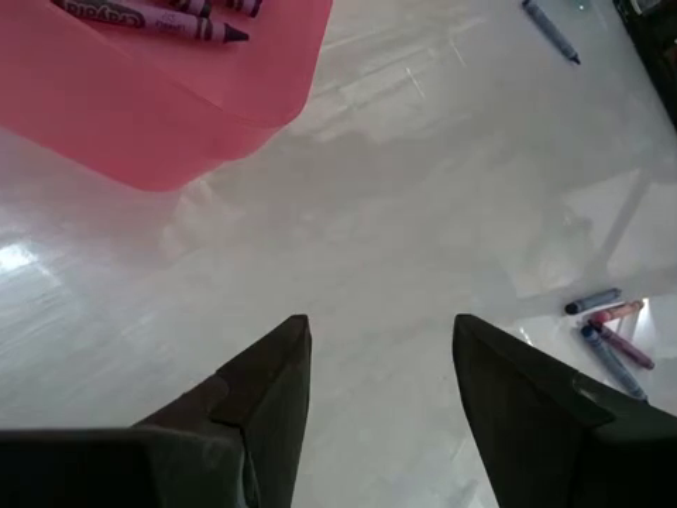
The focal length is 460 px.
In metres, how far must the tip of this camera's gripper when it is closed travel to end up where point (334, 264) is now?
0.095

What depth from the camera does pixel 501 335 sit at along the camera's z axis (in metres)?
0.092

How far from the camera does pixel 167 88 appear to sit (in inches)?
4.25

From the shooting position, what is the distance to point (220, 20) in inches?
7.97

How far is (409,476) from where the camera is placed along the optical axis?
0.646 ft

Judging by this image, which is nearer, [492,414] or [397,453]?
[492,414]

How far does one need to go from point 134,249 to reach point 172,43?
0.297 ft

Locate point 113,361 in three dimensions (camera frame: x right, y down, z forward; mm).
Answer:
(-69, 33, 139)

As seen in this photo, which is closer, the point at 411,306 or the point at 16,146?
the point at 16,146

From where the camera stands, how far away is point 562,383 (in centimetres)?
6.9

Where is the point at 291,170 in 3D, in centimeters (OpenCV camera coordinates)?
(-2.0, -3.6, 19.9)

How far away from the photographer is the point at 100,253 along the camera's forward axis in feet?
0.479

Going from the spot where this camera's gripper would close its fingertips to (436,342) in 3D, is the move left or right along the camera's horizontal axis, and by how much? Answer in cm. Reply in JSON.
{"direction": "right", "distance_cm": 4.0}

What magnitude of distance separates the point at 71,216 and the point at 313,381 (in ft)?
0.340

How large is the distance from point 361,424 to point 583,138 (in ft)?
1.335

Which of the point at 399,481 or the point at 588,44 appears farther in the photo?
the point at 588,44

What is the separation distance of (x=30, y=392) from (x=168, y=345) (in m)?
0.039

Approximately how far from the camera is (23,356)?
0.127 m

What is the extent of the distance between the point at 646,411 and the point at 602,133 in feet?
1.762

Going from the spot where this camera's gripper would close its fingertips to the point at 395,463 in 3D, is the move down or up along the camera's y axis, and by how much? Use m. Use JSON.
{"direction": "down", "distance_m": 0.070}

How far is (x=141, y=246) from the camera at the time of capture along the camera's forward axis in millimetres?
154

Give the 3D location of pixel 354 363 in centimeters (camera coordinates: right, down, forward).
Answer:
(0.7, 4.7, 19.4)

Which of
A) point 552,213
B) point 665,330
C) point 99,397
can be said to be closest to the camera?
point 99,397

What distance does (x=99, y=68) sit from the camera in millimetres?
107

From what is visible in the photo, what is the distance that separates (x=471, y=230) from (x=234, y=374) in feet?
0.764

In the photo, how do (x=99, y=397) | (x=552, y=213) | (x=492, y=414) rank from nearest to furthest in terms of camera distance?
1. (x=492, y=414)
2. (x=99, y=397)
3. (x=552, y=213)

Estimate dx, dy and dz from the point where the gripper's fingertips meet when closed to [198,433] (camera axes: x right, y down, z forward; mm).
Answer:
(-28, 2, -53)
